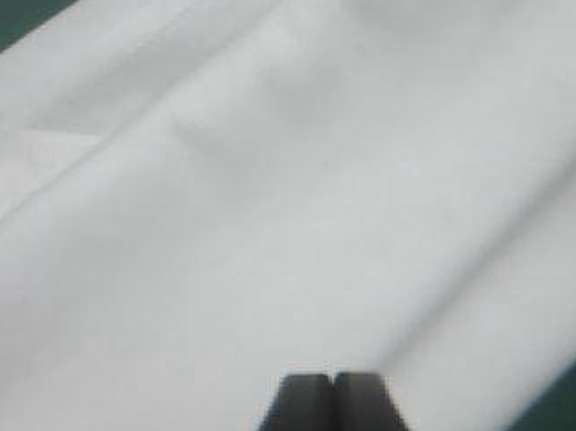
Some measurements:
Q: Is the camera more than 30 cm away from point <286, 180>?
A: no
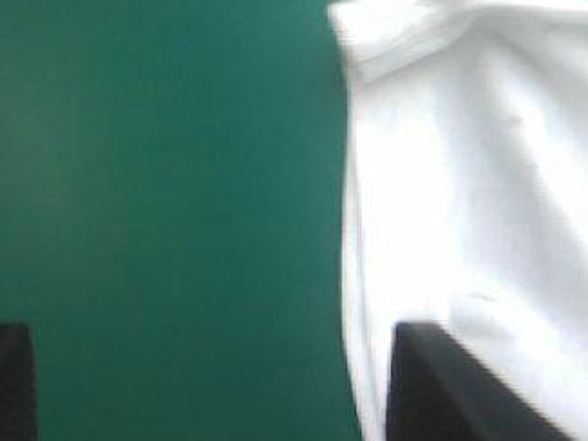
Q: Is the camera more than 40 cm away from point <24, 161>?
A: no
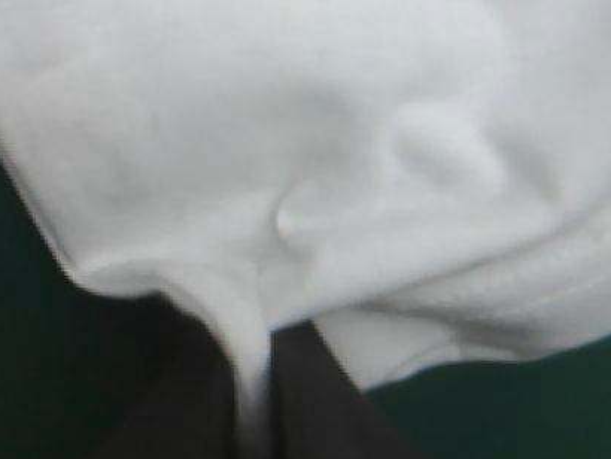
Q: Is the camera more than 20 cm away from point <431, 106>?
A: no
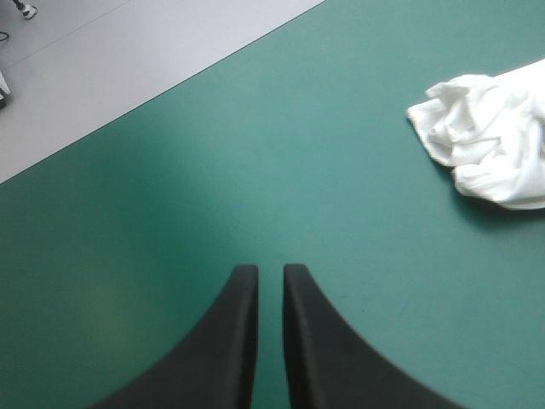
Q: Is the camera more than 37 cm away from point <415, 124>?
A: yes
